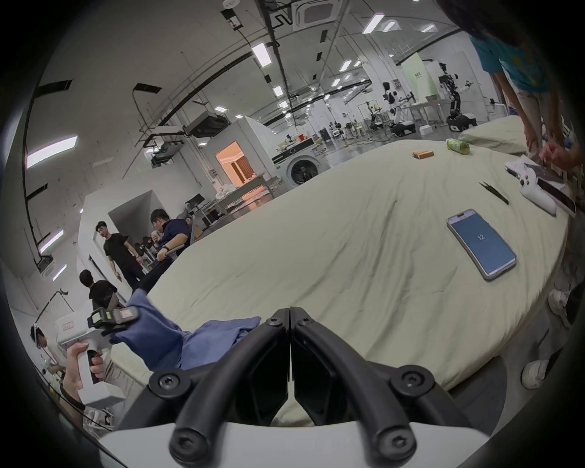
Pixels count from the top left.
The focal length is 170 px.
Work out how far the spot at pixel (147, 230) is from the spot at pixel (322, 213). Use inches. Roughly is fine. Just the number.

285

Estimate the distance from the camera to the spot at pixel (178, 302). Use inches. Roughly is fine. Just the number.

22

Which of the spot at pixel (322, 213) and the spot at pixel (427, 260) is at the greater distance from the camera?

spot at pixel (322, 213)

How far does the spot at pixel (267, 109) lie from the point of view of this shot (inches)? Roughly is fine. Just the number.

273

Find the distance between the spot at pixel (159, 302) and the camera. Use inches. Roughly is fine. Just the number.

26

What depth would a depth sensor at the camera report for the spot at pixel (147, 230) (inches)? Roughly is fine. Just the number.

200

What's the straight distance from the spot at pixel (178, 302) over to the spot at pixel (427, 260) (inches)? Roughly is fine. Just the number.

30

